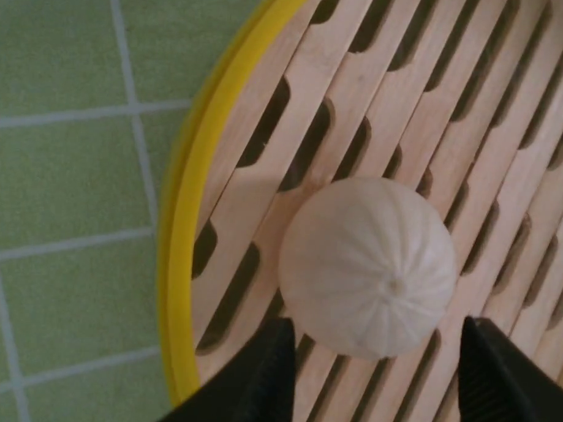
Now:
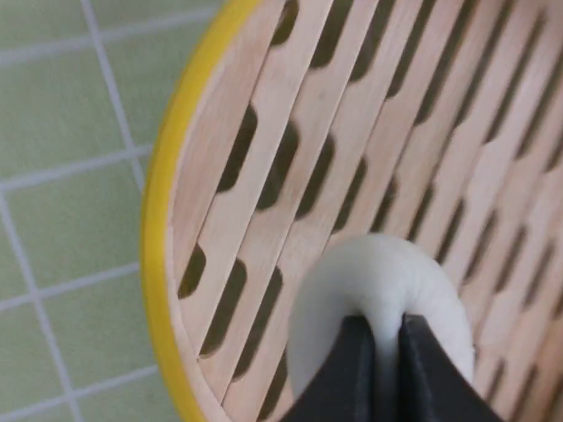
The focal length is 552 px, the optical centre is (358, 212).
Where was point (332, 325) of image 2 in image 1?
moved
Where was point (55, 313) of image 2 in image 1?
[11, 279]
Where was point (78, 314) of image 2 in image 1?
[41, 283]
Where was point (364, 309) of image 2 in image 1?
moved
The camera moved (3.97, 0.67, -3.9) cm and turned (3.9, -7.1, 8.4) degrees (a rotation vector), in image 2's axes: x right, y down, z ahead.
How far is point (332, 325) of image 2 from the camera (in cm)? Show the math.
Same point in image 1: it moved, so can't triangulate
Estimated depth ≈ 11.6 cm
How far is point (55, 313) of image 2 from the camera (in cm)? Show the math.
Same point in image 1: (11, 279)
Lens distortion: small
Corrected for the turn = (11, 279) rotated by (-3.9, 7.1, -8.4) degrees = (111, 355)
Shift in x = 111 − 55 = 56 px
Pixels from centre = 111 − 358 = -247 px
Depth = (focal length × move right − pixels from centre × move ahead) ÷ shift = (552 × 3.97 − (-247) × (-3.9)) ÷ 56 = (2191.44 − 963.3) ÷ 56 = 1228.14 ÷ 56 = 21.9 cm
